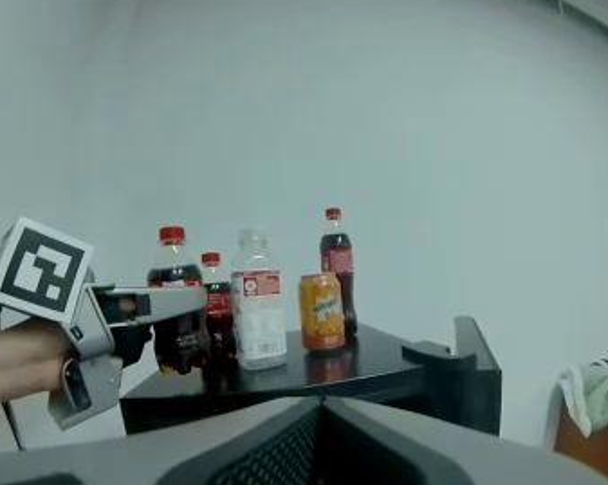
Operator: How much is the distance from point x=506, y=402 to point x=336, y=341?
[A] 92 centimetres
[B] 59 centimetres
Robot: A
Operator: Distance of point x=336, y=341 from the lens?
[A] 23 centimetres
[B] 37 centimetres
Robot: B
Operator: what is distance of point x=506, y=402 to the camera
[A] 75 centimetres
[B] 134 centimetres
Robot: A
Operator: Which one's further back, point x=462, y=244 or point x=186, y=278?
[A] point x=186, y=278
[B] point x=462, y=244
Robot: B
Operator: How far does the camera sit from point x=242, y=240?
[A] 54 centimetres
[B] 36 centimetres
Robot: B
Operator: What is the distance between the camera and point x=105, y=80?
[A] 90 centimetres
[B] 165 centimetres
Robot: A
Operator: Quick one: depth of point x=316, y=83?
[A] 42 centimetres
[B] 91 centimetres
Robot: B
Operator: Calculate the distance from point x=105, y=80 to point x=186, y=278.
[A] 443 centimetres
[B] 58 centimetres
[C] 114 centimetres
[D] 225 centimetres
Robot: C
